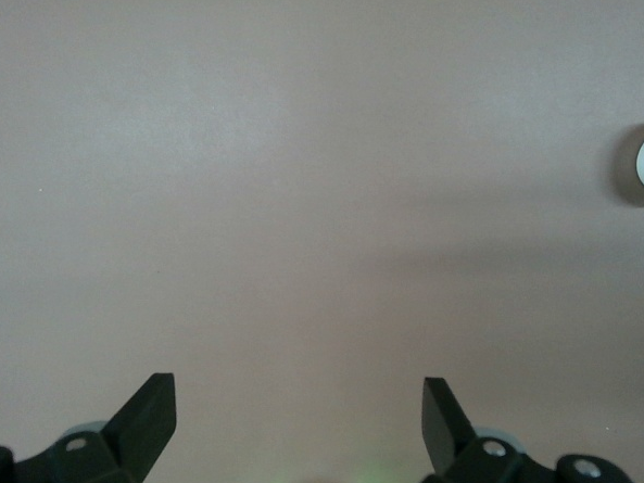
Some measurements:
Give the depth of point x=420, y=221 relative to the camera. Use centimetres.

about 61.0cm

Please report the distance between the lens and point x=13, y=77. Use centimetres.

about 58.4cm

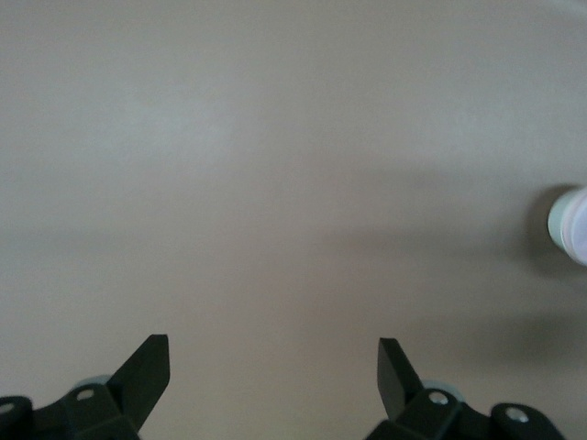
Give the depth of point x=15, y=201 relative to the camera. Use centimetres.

about 53.7cm

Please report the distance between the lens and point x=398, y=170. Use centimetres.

about 52.8cm

